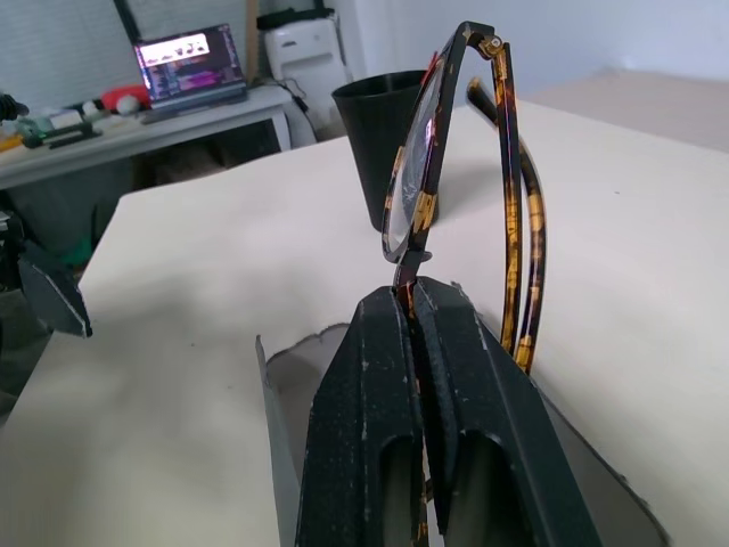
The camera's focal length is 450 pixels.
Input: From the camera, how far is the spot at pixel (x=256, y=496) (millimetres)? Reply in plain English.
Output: The distance between the lens and the spot at pixel (x=256, y=496) is 198 mm.
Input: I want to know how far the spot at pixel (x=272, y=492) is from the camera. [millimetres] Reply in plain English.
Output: The range from the camera to the spot at pixel (x=272, y=492) is 198 mm.
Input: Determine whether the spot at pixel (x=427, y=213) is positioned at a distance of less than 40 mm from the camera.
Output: No.
